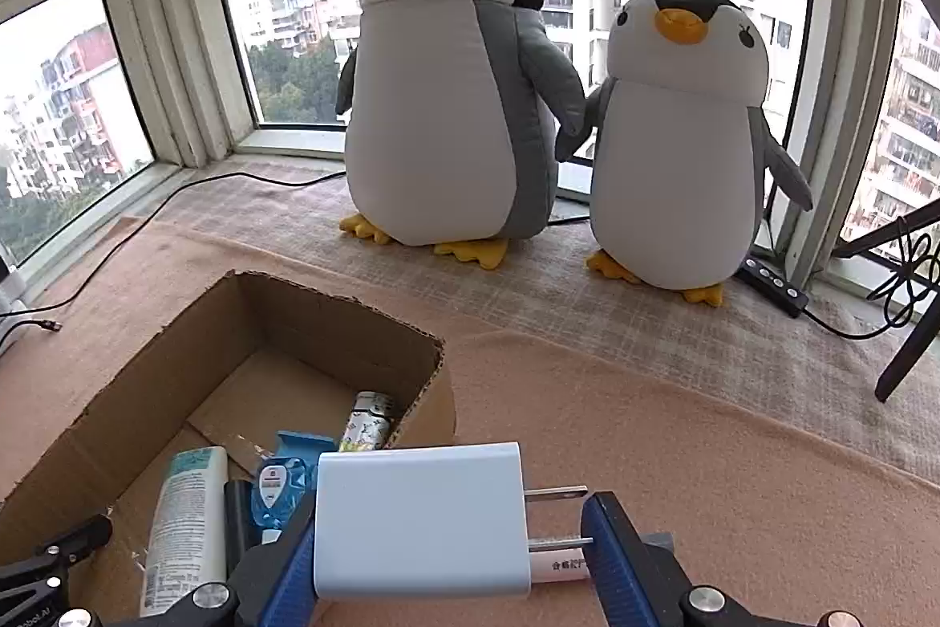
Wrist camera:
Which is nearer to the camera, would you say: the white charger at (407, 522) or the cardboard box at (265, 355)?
white charger

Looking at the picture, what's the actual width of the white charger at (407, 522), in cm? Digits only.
4.5

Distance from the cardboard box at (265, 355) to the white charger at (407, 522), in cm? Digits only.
25.1

